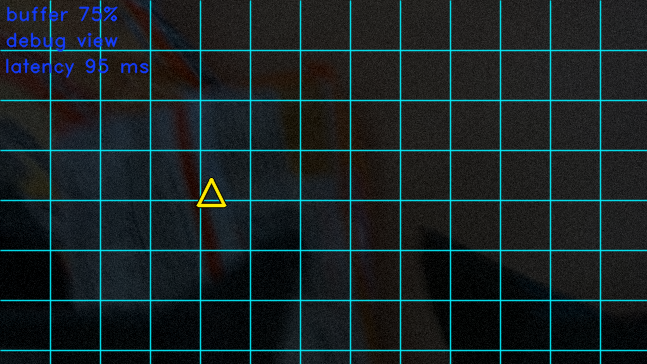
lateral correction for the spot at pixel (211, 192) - Left.
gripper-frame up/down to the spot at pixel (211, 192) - Up: 0.6 inches.
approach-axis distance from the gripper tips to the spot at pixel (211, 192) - 0.3 inches.
